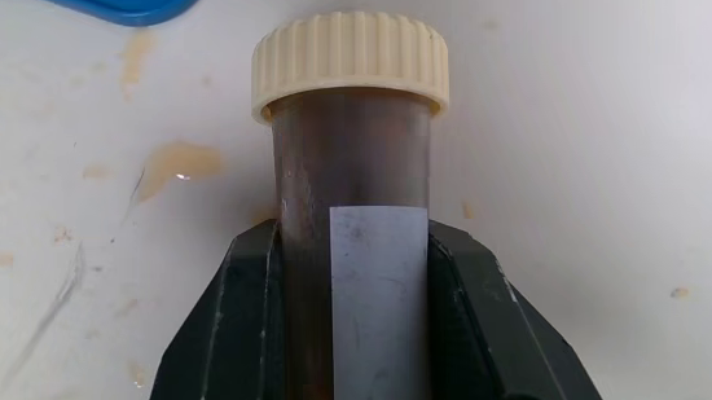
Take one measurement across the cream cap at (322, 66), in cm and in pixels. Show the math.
Real size ≈ 3.3 cm
Opposite edges: (253, 70), (447, 59)
Apparent size = √((447 - 253)² + (70 - 59)²) = 194 px
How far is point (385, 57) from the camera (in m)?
0.08
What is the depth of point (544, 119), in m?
0.11
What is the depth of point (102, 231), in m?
0.11
